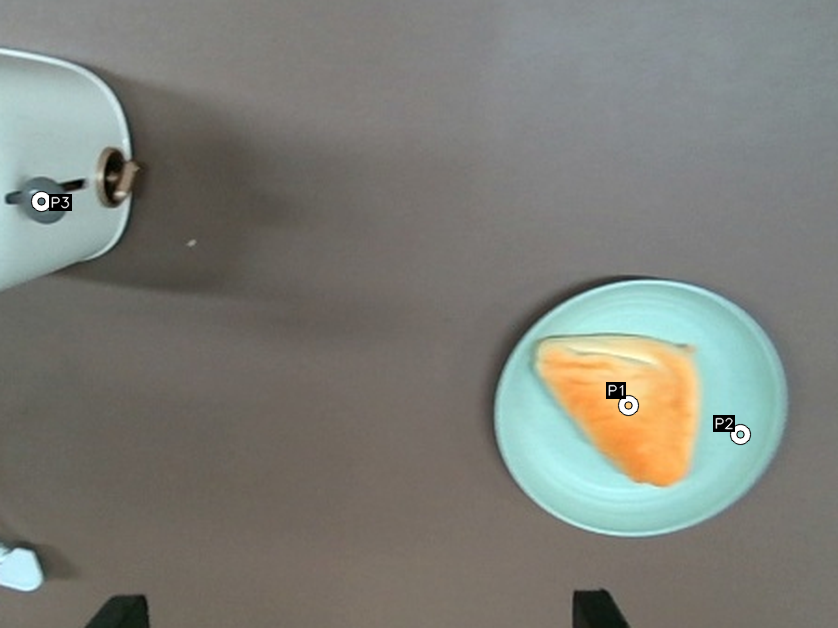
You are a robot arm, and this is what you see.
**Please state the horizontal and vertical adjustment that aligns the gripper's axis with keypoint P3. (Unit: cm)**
left: 18.6, up: 9.8

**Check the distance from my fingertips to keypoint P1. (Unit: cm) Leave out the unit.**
36.3

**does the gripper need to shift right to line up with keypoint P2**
yep

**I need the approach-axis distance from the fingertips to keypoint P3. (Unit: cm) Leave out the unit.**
23.1

